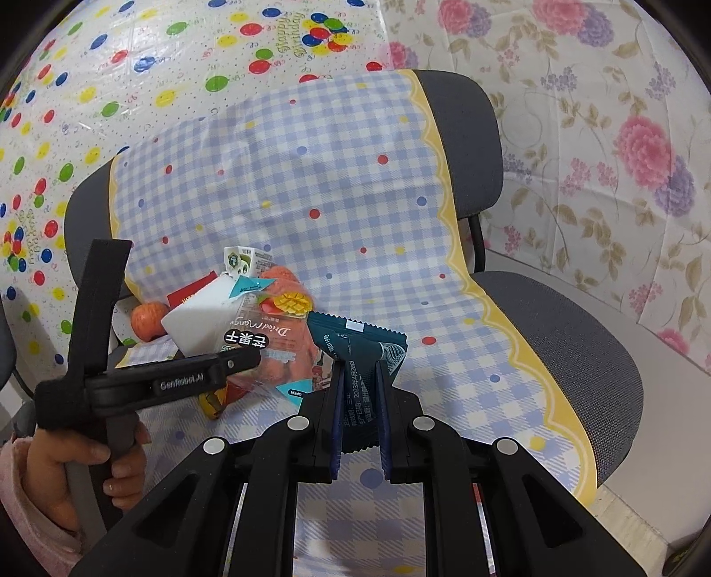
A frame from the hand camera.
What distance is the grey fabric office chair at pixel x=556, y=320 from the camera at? ~25.2 cm.
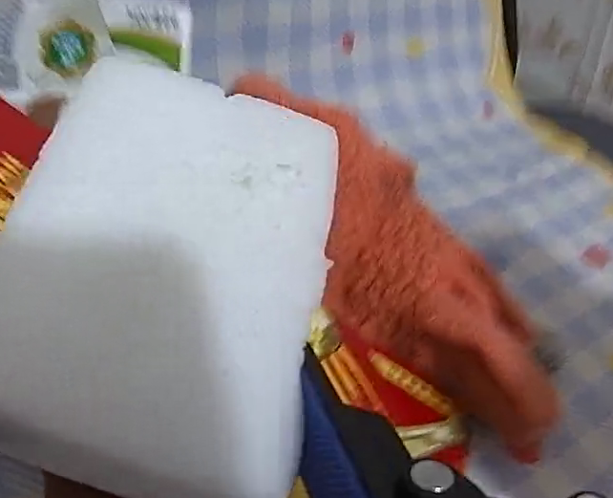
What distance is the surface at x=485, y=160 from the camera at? ~35.7 cm.
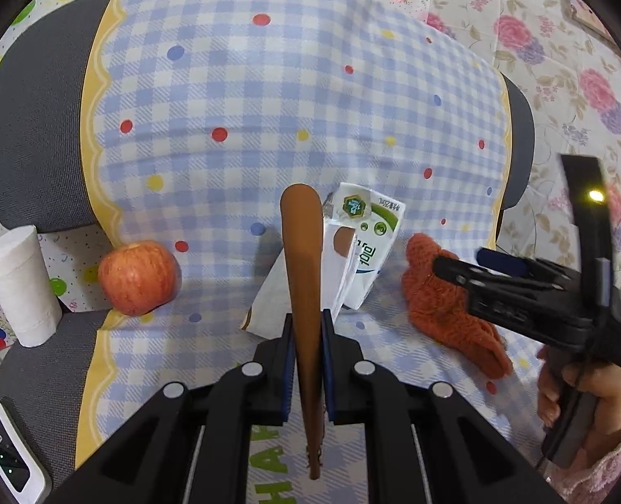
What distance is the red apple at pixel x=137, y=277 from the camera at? ~17.6 cm.
